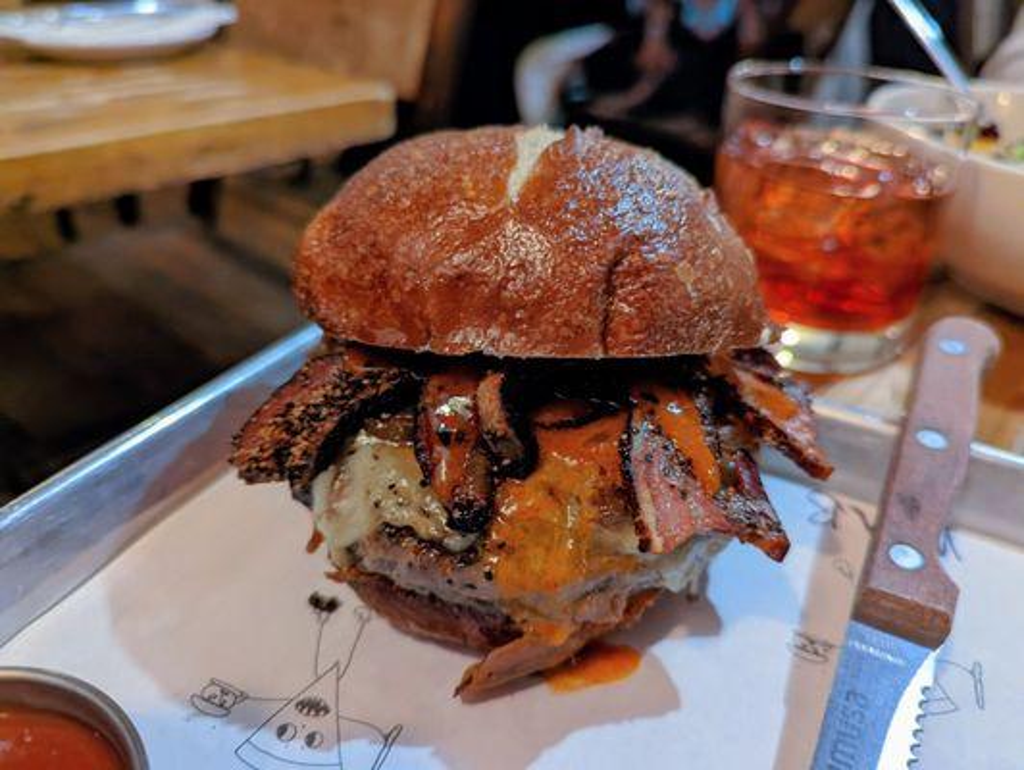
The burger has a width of 12.7 centimeters.
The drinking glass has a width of 7.3 centimeters.
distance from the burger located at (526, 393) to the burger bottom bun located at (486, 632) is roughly 5.8 centimeters
